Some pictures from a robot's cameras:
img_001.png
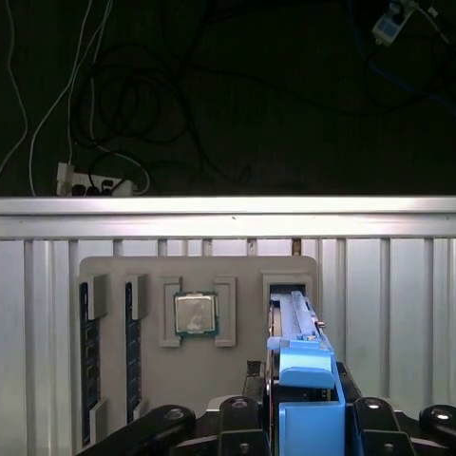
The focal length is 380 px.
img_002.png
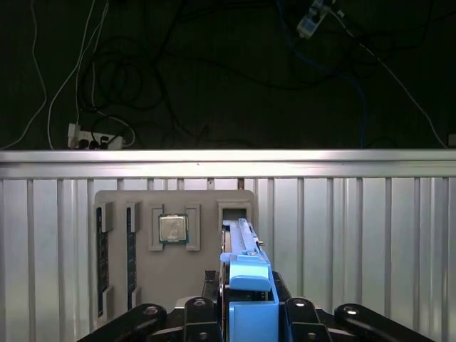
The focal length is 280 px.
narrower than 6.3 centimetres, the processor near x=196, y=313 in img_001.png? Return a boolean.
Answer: true
